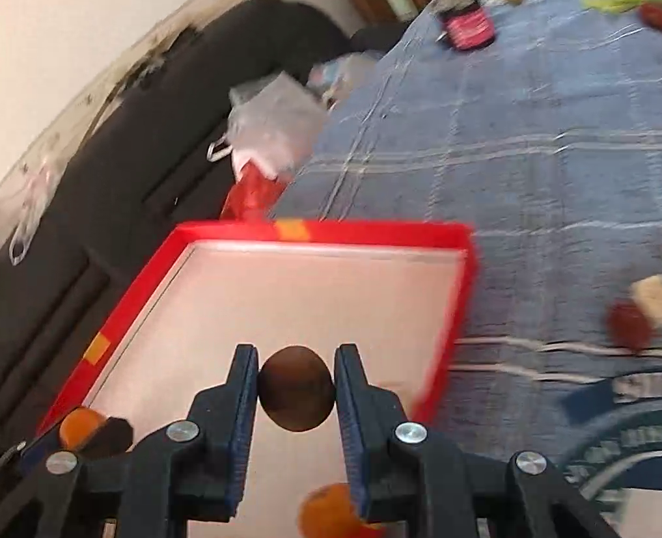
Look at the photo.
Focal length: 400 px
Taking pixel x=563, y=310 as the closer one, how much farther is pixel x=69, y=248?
By about 69.2 cm.

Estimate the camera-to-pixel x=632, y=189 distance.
It's roughly 18.0 cm from the lens.

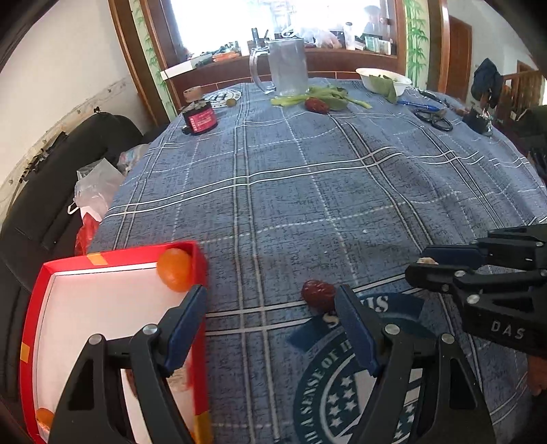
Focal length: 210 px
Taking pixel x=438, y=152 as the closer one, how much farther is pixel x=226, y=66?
By about 54.2 cm.

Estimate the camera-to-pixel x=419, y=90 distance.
It's roughly 42.8 cm from the lens.

